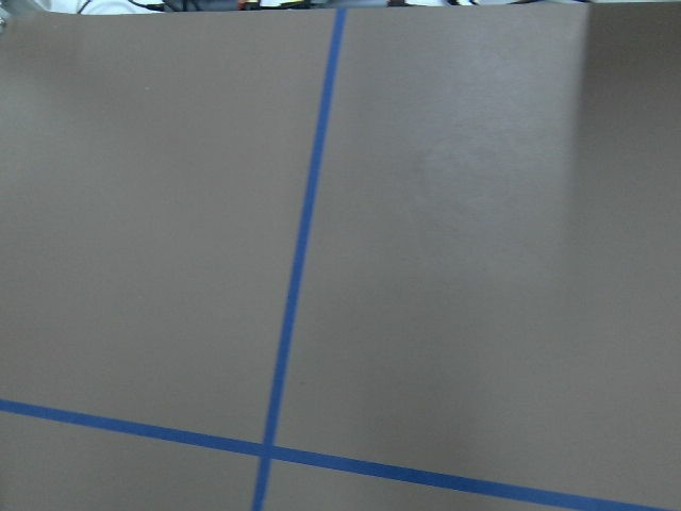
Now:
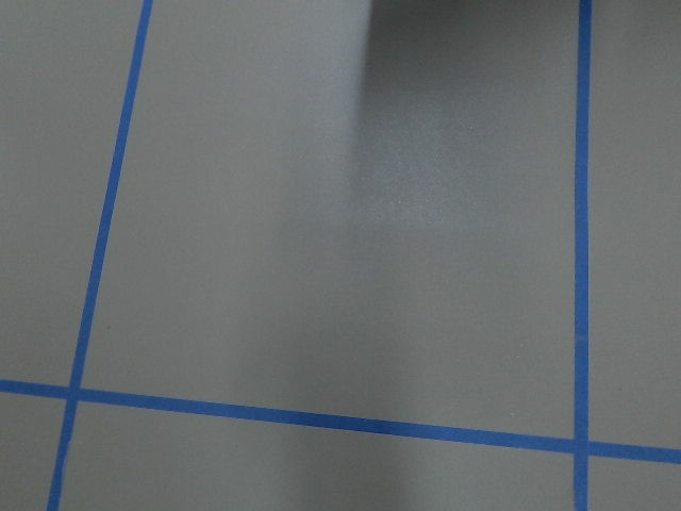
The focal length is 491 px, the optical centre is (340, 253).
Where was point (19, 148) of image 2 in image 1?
[225, 196]
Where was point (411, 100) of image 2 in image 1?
[661, 147]
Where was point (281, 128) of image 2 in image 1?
[510, 177]
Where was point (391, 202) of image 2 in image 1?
[644, 263]
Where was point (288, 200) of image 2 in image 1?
[523, 257]
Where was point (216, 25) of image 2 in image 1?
[429, 64]
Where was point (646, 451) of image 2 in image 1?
out of view
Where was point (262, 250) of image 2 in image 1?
[496, 312]
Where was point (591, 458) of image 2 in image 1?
out of view
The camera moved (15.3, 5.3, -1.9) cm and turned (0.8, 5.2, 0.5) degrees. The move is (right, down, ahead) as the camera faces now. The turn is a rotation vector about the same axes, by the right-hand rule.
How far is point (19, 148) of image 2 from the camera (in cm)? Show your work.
In image 1: (225, 196)
Lens distortion: small
With the camera's turn undone = (225, 196) rotated by (-0.8, -5.2, -0.5) degrees = (177, 203)
Disparity in x = 177 - 19 = 158 px
Pixels from centre = 177 - 340 = -163 px
Depth = (focal length × move right - pixels from centre × move ahead) / disparity = (491 × 15.3 - (-163) × (-1.9)) / 158 = (7512.3 - 309.7) / 158 = 7202.6 / 158 = 45.6 cm
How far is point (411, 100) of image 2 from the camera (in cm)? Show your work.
In image 1: (661, 147)
Lens distortion: small
With the camera's turn undone = (661, 147) rotated by (-0.8, -5.2, -0.5) degrees = (599, 157)
Disparity in x = 599 - 411 = 188 px
Pixels from centre = 599 - 340 = 259 px
Depth = (focal length × move right - pixels from centre × move ahead) / disparity = (491 × 15.3 - 259 × (-1.9)) / 188 = (7512.3 - (-492.1)) / 188 = 8004.4 / 188 = 42.6 cm
